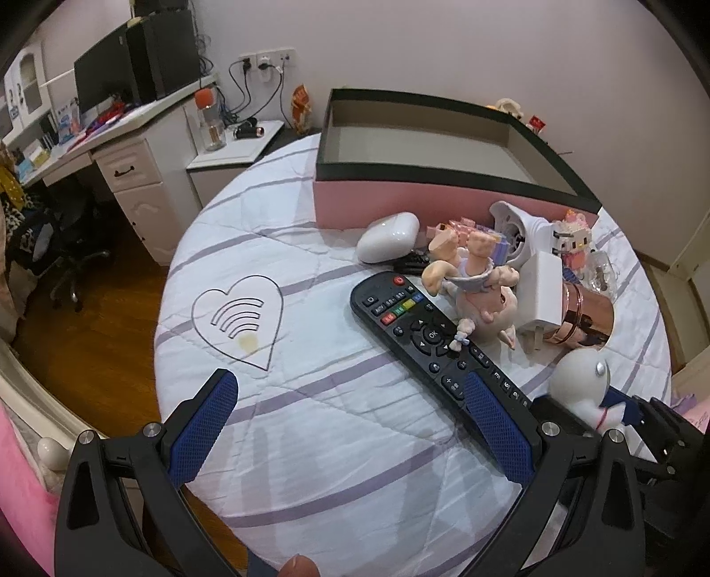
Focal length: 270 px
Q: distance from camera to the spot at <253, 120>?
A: 96.8 centimetres.
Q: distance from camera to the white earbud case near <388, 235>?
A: 17.8 centimetres.
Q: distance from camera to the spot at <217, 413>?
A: 8.7 centimetres.
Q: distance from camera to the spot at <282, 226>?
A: 21.3 centimetres.
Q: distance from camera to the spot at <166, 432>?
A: 6.3 centimetres.
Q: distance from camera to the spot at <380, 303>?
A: 16.2 centimetres.
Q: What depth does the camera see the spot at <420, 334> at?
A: 15.0 centimetres.
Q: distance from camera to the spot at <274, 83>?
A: 87.3 centimetres.
